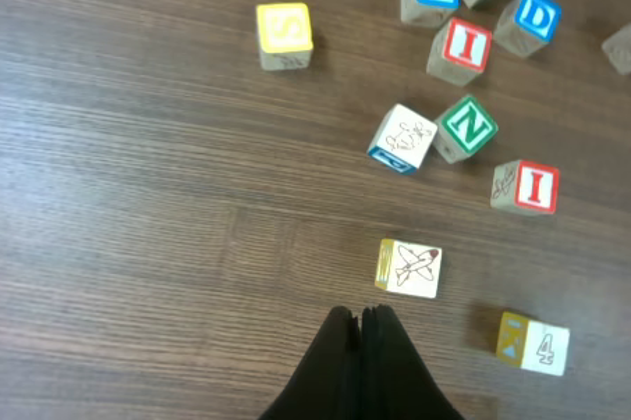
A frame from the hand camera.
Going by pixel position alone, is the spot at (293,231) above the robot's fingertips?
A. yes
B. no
A
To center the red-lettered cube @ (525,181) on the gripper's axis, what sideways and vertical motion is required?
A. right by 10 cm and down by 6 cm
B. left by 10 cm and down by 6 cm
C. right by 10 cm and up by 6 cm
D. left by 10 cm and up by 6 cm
A
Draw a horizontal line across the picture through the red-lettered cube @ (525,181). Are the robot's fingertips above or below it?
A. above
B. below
B
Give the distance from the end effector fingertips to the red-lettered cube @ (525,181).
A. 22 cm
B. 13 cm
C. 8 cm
A
